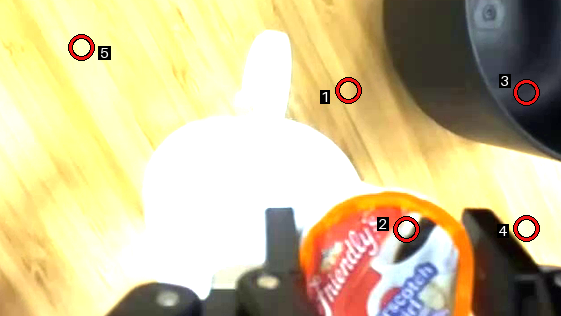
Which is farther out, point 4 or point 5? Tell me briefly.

I'd go with point 4.

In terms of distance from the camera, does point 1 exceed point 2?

yes

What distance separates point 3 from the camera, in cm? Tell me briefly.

Roughly 32.0cm from the viewpoint.

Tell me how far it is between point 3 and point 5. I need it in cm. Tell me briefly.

I'd say 20.7cm.

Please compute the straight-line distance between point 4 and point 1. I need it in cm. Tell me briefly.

Close to 11.9cm.

